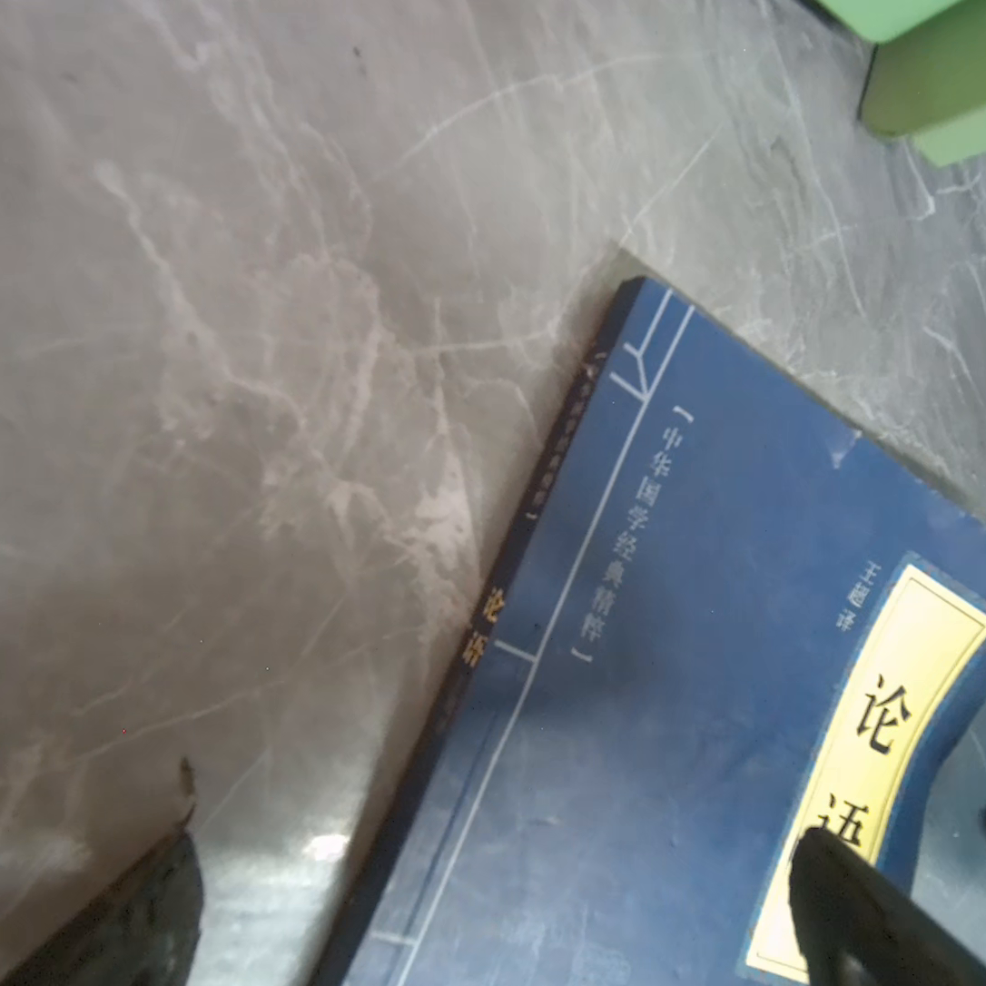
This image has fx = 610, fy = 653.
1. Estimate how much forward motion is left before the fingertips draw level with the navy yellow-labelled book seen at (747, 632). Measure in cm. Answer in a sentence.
The navy yellow-labelled book seen at (747, 632) lies ahead of the gripper tips, along the gripper axis, by 4.3 cm.
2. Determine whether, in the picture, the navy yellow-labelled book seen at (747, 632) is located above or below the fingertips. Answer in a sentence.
In the picture, the navy yellow-labelled book seen at (747, 632) is above the fingertips.
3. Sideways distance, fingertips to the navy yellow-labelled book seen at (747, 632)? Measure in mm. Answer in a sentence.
The left/right displacement of the navy yellow-labelled book seen at (747, 632) relative to the tool tip is 52 mm to the right.
